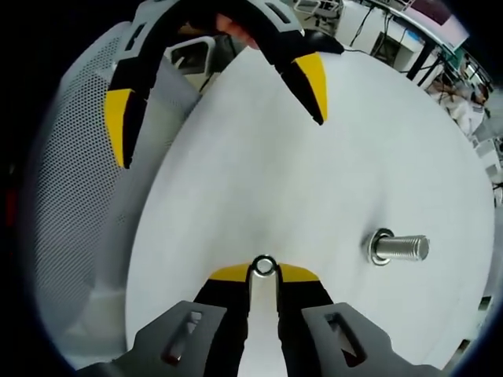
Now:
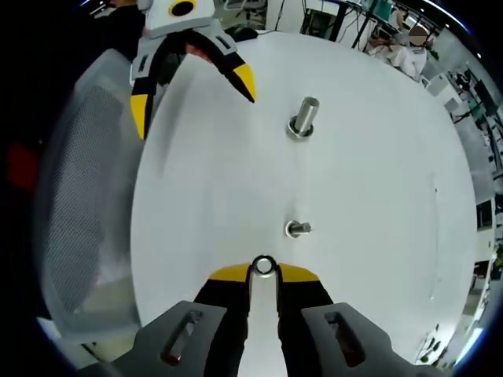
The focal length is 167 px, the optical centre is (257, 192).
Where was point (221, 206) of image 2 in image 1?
hidden
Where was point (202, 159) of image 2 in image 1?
[230, 255]
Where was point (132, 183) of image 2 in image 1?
[131, 231]
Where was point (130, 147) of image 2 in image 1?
[131, 182]
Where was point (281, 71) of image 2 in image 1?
[374, 121]
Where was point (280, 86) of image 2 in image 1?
[372, 152]
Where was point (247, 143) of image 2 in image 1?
[305, 252]
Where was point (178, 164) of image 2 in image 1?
[192, 247]
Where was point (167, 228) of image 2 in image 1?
hidden
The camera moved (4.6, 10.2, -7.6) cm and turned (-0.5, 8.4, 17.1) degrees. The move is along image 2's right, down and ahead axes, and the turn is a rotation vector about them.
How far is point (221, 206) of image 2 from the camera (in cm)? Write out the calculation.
Match in image 1: hidden, so can't triangulate
Depth ≈ 19.1 cm
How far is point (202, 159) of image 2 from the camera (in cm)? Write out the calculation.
Match in image 1: (230, 255)
Lens distortion: small
Without the rotation = (230, 255) rotated by (0.5, -8.4, -17.1) degrees = (225, 264)
Disparity in y = 264 - 159 = 105 px
Pixels from centre = 264 - 192 = 72 px
Depth = (focal length · move down - pixels from centre · move ahead) / disparity = (167 · 10.2 - 72 · (-7.6)) / 105 = (1703.4 - (-547.2)) / 105 = 2250.6 / 105 = 21.4 cm
